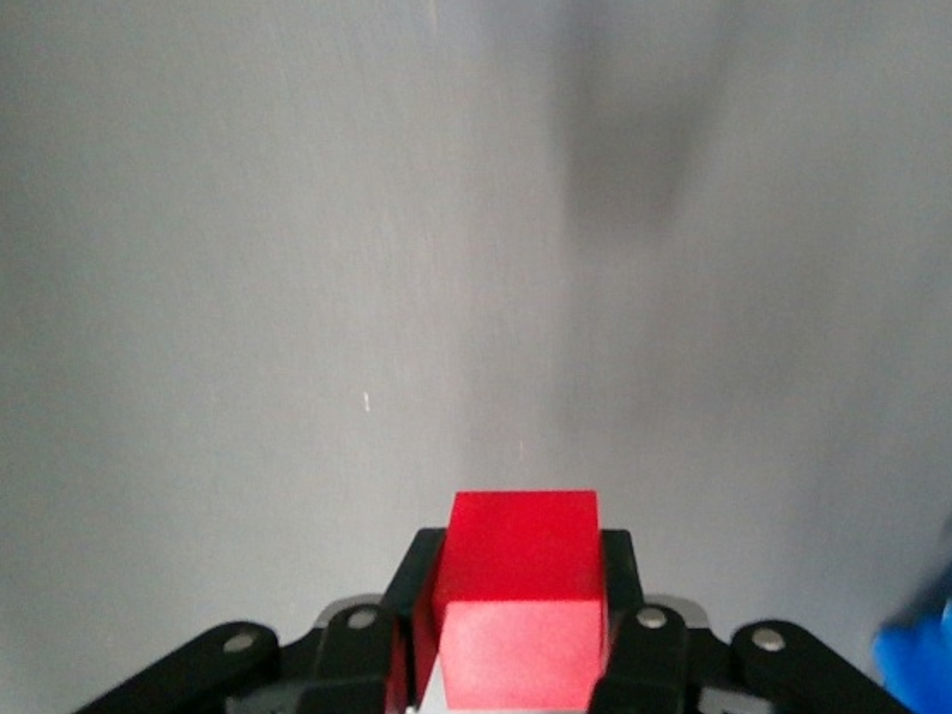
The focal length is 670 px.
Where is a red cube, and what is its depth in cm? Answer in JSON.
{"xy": [519, 593], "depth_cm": 12.4}
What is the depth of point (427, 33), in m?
0.207
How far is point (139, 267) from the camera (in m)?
0.244
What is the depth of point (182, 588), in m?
0.335
